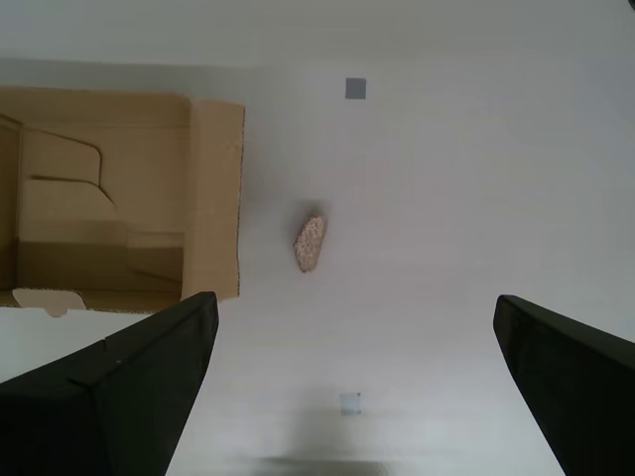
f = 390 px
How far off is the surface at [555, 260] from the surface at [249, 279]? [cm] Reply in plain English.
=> The estimated distance from the surface at [555, 260] to the surface at [249, 279] is 37.3 cm.
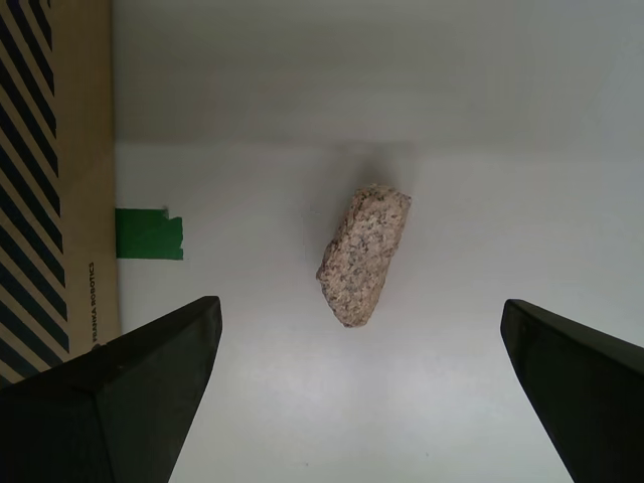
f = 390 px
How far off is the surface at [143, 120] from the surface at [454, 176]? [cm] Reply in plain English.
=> The estimated distance from the surface at [143, 120] to the surface at [454, 176] is 15.2 cm.
